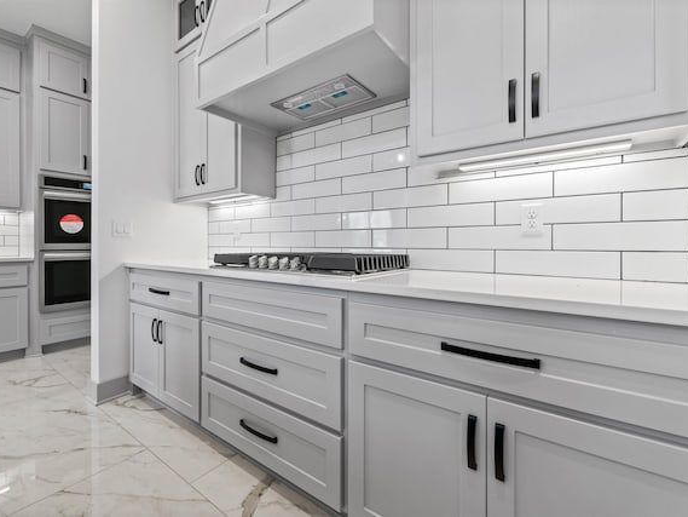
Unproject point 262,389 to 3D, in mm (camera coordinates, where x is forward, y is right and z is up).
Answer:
(1482, -342, -547)

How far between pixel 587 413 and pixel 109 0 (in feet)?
10.7

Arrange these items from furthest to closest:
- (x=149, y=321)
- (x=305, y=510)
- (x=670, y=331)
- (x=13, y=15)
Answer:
(x=13, y=15), (x=149, y=321), (x=305, y=510), (x=670, y=331)

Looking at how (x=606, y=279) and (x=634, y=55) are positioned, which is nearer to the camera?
(x=634, y=55)

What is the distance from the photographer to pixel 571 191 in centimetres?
136

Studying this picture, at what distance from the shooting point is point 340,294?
1.23 metres

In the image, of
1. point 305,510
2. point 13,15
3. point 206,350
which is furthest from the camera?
point 13,15

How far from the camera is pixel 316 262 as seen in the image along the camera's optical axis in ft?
4.72

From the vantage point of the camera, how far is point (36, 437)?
6.08 ft

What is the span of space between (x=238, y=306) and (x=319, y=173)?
945 millimetres

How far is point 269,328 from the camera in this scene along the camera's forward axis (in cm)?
145

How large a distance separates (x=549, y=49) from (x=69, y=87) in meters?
4.22

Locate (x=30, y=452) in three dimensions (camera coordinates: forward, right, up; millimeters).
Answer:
(1719, -1552, -957)

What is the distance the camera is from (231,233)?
2638 mm

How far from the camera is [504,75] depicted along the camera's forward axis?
46.6 inches

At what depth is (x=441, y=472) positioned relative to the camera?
1.03m

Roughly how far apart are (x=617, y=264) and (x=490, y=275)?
418 millimetres

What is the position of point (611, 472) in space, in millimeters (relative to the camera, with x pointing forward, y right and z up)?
(812, 596, -479)

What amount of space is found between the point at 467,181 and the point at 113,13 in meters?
2.52

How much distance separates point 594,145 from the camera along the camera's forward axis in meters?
1.16

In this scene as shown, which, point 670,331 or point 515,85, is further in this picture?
point 515,85

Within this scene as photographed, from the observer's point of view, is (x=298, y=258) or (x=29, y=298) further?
(x=29, y=298)

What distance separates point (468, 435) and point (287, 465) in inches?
31.2
